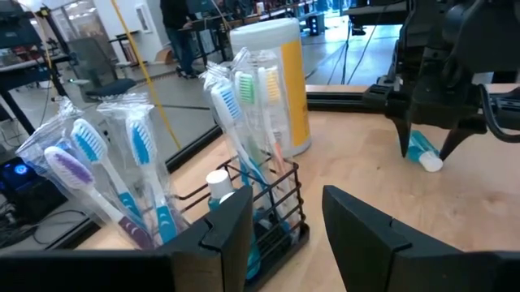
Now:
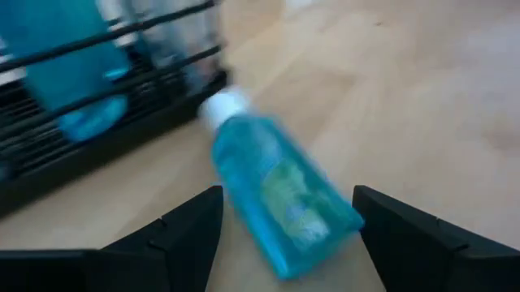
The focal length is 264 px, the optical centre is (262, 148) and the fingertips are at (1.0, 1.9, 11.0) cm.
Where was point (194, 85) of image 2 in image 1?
[293, 237]
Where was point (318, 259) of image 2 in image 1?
out of view
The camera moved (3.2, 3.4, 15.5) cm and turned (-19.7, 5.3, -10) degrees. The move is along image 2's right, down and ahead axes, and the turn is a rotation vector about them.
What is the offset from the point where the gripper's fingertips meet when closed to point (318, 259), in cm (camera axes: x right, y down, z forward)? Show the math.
In image 1: out of view, so can't triangulate
Depth by eye ≈ 9.0 cm
Right of the camera = (x - centre x) · depth / focal length = (318 - 262) · 9.0 / 264 = 1.9 cm
Down from the camera = (y - centre y) · depth / focal length = (259 - 148) · 9.0 / 264 = 3.8 cm
From the fingertips = (right, down, depth) - fingertips = (1.9, 3.8, 9.0) - (1.0, 1.9, 11.0) = (0.9, 1.9, -2.0) cm
Is that point where the fingertips would close? maybe
